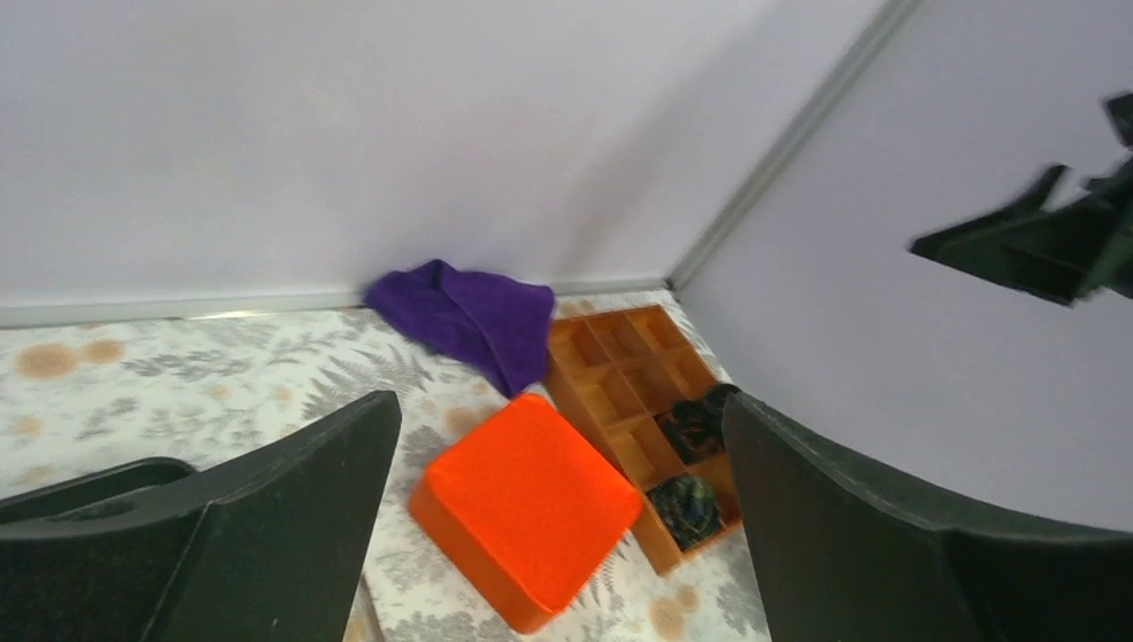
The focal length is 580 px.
Input: Is the orange box at column 525, row 504 more than 20 inches wide from edge to edge?
Output: No.
Input: Given the location of the orange box at column 525, row 504, what camera-frame translation (left/right, up/down, forward/back) would bring the purple cloth at column 473, row 313 to it? Use inches. Round it. Use signs: + is left and up and forward.
Output: (-3, -8, -7)
